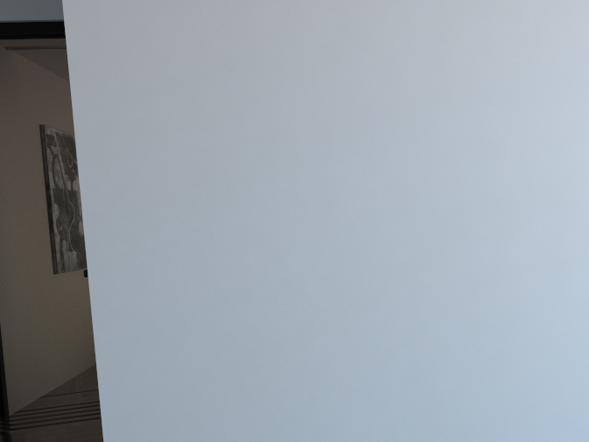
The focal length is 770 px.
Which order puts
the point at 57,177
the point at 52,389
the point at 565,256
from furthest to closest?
the point at 57,177 > the point at 52,389 > the point at 565,256

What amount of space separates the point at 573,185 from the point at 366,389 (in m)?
0.84

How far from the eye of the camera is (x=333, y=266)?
86.1 inches

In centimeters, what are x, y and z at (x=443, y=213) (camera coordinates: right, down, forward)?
(43, -2, 217)

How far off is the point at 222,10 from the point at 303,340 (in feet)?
3.13

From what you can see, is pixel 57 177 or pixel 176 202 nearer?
pixel 176 202

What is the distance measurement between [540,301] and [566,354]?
17 centimetres

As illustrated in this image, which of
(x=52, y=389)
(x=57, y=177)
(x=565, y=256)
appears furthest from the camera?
(x=57, y=177)

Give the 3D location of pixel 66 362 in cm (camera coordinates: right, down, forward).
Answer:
(-179, 113, 636)

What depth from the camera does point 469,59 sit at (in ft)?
7.13

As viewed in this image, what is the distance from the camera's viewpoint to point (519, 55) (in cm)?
217

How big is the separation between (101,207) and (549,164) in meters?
1.27

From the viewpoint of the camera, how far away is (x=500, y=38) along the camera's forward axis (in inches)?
85.4

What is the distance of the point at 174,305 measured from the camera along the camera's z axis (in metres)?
2.21

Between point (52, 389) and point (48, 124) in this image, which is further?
point (48, 124)

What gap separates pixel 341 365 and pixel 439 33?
0.99 m

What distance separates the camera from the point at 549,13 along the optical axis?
2.16 m

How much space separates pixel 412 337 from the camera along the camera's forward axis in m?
2.18

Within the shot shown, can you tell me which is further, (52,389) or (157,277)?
(52,389)

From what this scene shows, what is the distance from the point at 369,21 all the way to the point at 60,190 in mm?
4826

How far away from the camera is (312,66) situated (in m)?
2.19

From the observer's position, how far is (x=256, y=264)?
220cm

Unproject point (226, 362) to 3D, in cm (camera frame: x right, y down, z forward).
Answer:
(-19, 40, 220)
